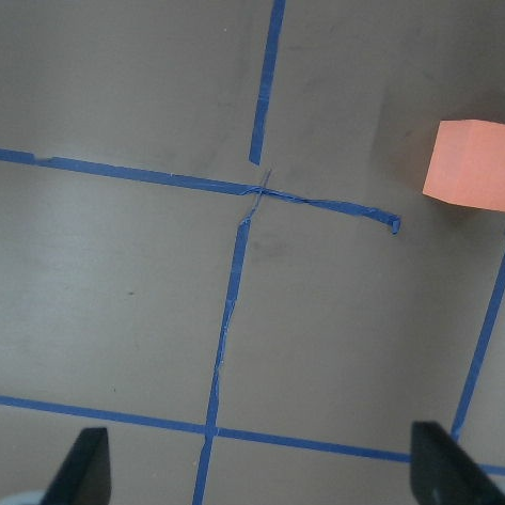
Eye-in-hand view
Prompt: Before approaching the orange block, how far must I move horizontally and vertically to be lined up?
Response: 180 millimeters to the right, 104 millimeters up

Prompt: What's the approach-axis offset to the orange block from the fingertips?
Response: 217 millimeters

